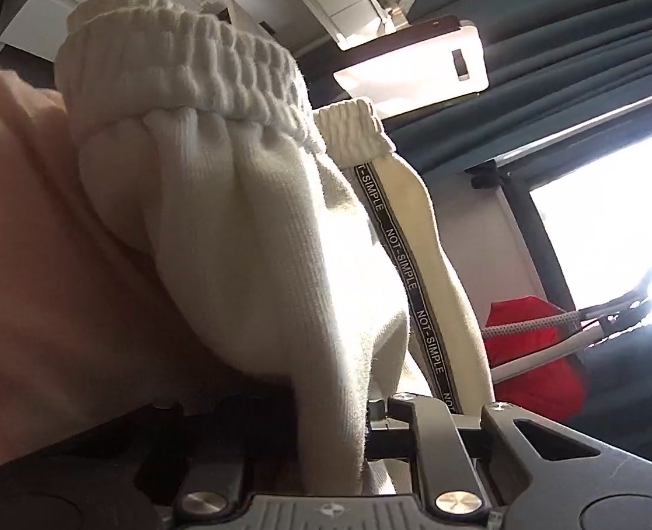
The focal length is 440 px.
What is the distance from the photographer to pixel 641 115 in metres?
1.41

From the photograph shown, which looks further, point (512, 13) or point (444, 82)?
point (512, 13)

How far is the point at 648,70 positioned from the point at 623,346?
1124mm

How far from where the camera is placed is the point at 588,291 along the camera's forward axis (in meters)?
1.46

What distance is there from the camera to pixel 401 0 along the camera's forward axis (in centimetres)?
130.0

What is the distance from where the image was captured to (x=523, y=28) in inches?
58.91

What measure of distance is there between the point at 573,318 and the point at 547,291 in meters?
0.53

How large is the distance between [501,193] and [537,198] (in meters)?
0.16

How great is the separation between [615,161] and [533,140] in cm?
41.8

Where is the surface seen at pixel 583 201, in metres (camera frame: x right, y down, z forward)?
(1.014, -0.254, 1.487)

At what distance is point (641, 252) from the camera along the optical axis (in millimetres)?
1382

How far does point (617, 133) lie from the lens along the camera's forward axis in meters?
1.45

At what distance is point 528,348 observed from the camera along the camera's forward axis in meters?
1.07

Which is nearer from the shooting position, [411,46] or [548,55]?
[411,46]

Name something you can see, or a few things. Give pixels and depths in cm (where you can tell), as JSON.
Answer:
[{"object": "black band reading NOT-SIMPLE", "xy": [404, 274]}, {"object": "red cloth", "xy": [544, 389], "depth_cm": 111.2}, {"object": "elastic waistband", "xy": [194, 46]}, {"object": "cream sweatpants", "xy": [241, 215]}]

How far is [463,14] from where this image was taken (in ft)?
4.97

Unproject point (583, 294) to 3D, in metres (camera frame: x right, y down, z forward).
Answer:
(0.989, 0.109, 1.463)
